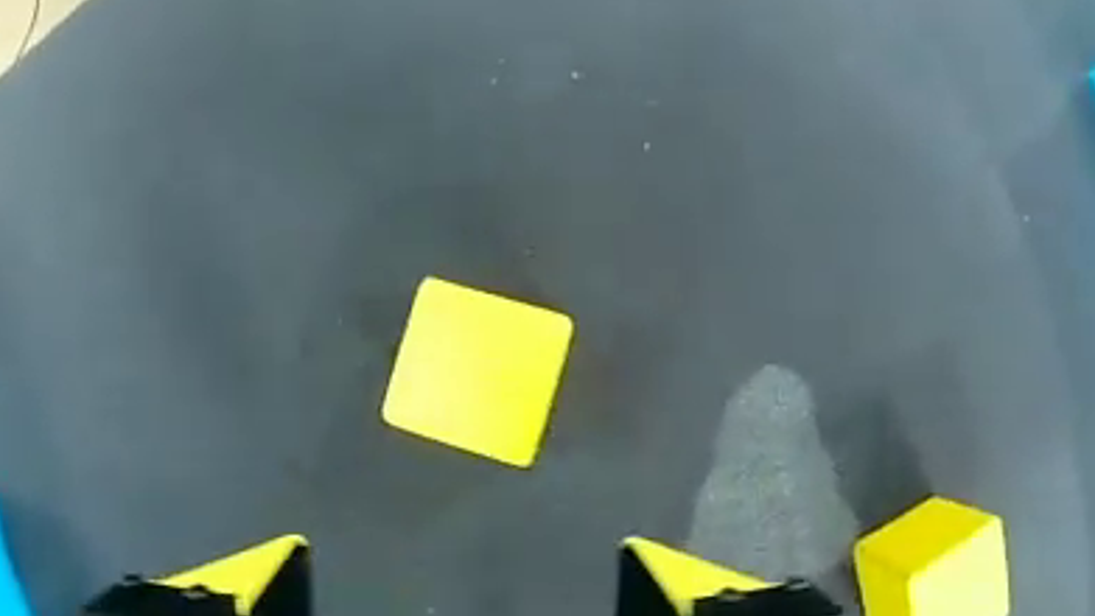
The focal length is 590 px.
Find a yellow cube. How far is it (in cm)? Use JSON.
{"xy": [480, 357], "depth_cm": 11.2}
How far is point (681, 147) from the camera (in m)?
0.136
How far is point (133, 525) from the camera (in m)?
0.154
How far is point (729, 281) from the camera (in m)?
0.132
